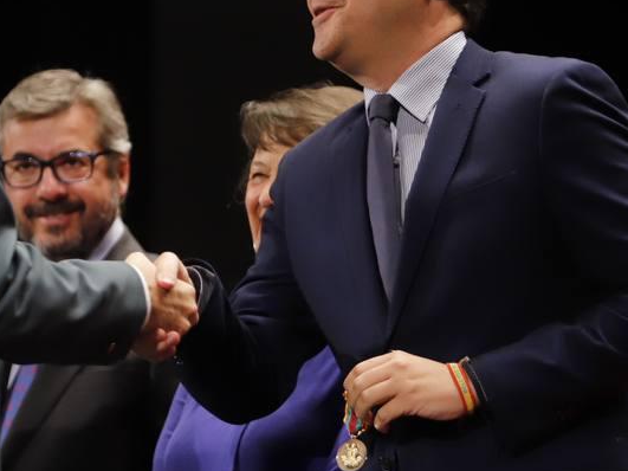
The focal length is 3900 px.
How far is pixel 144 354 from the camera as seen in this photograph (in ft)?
17.3

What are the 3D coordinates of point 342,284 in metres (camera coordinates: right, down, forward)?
(0.04, 0.07, 5.21)

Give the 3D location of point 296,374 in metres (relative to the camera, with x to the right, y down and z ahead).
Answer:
(-0.03, 0.21, 5.85)

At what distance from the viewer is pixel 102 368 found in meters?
7.47

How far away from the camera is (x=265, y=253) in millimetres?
5777

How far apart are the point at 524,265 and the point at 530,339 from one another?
167 mm

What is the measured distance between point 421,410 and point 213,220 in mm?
5285

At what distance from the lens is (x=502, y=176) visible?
16.2ft

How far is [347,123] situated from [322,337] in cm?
48

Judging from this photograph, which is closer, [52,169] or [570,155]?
[570,155]

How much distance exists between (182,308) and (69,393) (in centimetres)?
217

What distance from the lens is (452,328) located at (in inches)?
195

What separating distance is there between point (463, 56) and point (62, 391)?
227 centimetres

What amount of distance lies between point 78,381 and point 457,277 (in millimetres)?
2562

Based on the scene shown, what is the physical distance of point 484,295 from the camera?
4.94 m

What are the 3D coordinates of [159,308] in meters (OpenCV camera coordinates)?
(-0.21, 0.10, 5.17)

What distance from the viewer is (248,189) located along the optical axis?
6.94 m

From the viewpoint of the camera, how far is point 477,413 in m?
4.77

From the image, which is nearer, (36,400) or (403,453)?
(403,453)

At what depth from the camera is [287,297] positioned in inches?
225
